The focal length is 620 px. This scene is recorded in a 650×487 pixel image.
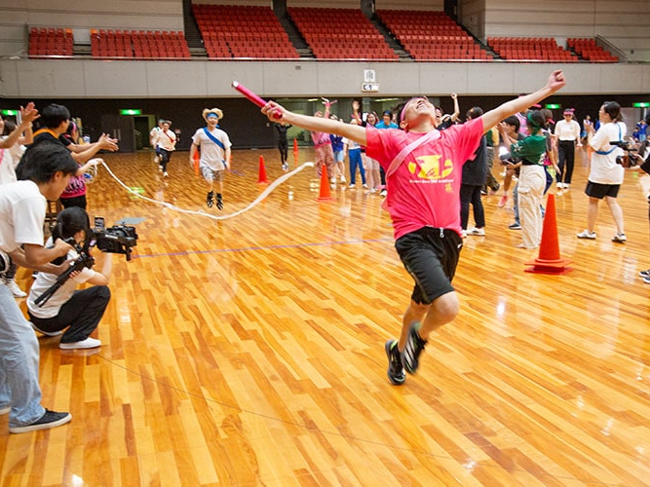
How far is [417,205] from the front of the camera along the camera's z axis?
3653 millimetres

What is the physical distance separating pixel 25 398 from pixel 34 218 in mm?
1098

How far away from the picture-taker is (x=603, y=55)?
30.6 meters

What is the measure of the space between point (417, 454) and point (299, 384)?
1.17 meters

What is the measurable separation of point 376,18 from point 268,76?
9.92 metres

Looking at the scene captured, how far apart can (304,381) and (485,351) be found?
141 centimetres

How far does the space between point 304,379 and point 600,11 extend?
34.0 meters

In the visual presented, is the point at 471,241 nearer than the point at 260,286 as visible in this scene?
No

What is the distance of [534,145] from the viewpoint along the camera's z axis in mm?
7521

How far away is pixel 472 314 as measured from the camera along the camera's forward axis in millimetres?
5485

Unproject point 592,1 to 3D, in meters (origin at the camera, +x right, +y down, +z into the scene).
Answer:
(13.92, -12.62, 31.80)

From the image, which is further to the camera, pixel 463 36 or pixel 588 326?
pixel 463 36

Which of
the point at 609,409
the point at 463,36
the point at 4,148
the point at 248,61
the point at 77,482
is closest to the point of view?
the point at 77,482

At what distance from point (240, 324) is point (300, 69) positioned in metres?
22.8

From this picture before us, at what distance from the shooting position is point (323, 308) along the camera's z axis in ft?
19.2

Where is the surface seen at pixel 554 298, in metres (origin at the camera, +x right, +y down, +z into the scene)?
(2.20, 0.53, 5.88)

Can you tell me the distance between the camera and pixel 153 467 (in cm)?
315

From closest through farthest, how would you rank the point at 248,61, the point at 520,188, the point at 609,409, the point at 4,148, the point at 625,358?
the point at 609,409
the point at 625,358
the point at 4,148
the point at 520,188
the point at 248,61

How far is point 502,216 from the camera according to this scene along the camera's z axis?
10631mm

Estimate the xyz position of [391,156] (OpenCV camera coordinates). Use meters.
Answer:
(0.40, -0.53, 3.72)

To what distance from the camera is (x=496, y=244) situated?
838 centimetres

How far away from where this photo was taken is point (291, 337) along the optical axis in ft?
16.7

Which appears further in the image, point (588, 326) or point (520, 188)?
point (520, 188)
